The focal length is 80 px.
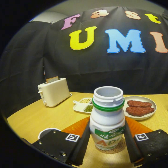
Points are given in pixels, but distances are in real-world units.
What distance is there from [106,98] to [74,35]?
1014mm

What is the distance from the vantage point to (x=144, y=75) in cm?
51.3

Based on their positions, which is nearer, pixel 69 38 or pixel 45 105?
pixel 45 105

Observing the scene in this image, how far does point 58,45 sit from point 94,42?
586 millimetres

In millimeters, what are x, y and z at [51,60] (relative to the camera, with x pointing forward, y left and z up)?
(1069, 525, 403)

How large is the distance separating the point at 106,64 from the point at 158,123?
0.645 meters

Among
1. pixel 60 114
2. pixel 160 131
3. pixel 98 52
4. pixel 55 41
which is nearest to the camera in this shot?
pixel 160 131

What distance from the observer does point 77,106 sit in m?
0.403

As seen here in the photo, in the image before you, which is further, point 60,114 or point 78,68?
point 78,68

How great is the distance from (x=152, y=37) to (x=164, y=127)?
838mm

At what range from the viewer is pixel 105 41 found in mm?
606

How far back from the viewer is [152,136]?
38mm

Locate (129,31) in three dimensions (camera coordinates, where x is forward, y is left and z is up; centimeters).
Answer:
(46.2, -35.7, 59.1)

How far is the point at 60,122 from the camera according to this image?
0.296 metres

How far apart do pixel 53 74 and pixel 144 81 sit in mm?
1157

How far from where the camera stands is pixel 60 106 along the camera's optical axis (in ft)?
1.576

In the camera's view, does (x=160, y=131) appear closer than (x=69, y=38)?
Yes

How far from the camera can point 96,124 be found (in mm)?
92

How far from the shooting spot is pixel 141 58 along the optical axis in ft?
1.601

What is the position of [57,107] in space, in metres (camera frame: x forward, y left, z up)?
(0.469, 0.185, -0.169)

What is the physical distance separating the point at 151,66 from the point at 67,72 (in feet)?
2.989

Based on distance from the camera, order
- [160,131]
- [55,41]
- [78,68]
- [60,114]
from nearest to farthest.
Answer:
[160,131]
[60,114]
[78,68]
[55,41]

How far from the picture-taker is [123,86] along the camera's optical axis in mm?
628
